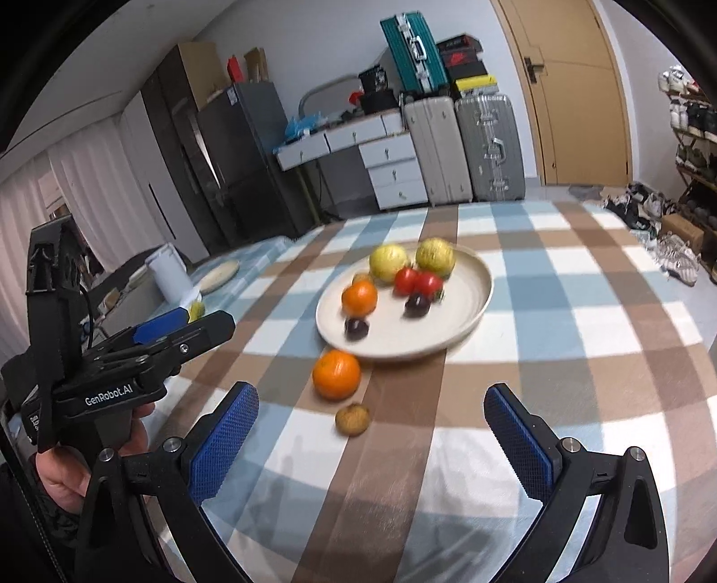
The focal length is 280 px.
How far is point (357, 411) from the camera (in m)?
0.195
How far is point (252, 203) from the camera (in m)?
2.027
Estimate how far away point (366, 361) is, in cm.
26.3
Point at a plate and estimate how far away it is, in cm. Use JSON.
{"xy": [394, 337], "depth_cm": 27.5}
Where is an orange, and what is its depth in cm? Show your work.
Location: (337, 371)
Edges: (328, 399), (343, 352)
Apparent size = √((343 − 328)² + (399 − 352)²) = 49 px
True size ≈ 4.2 cm
Depth = focal length × true size / apparent size = 280 × 4.2 / 49 = 24.0 cm
